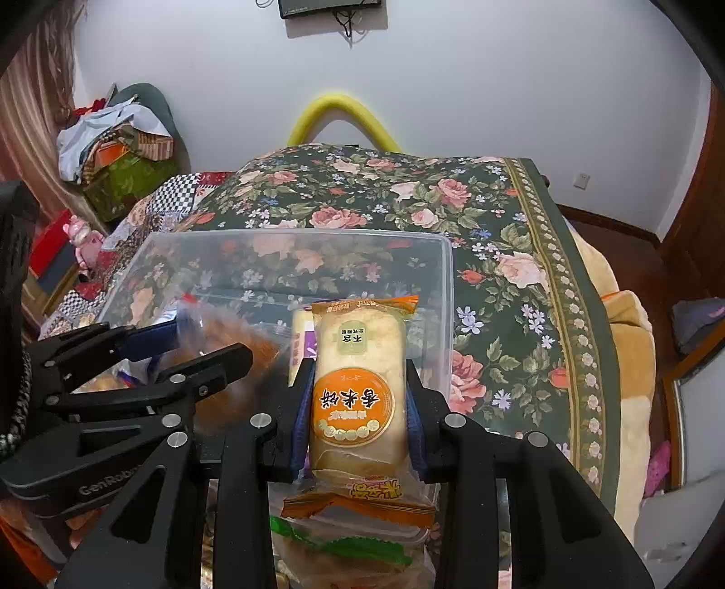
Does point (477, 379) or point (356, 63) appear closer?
point (477, 379)

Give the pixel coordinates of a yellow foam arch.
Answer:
(337, 101)

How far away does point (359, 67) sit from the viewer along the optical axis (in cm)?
85.8

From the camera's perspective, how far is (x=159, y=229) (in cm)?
69.7

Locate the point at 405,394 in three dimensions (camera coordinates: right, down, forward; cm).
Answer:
(1.8, 3.3, 9.5)

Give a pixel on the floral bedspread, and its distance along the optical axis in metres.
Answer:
(498, 216), 0.305 metres

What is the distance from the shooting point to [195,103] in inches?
39.04

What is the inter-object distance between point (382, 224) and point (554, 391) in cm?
25.3

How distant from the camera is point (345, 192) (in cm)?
40.1

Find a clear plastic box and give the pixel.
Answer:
(446, 289)

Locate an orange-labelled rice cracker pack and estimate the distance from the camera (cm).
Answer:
[357,388], 9.6 cm

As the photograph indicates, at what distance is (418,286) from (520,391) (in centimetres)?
10.9

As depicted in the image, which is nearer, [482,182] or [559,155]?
[482,182]

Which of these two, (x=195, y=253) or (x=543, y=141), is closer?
(x=195, y=253)

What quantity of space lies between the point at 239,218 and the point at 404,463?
1.062 ft

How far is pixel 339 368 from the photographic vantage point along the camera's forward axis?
0.103m

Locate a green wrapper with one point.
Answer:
[345,543]

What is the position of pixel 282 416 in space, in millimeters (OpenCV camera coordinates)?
(-22, 36, 80)

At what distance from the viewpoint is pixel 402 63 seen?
2.684 ft

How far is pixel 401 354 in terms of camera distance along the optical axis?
0.106 m

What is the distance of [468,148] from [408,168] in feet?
2.748

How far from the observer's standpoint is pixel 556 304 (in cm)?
20.5
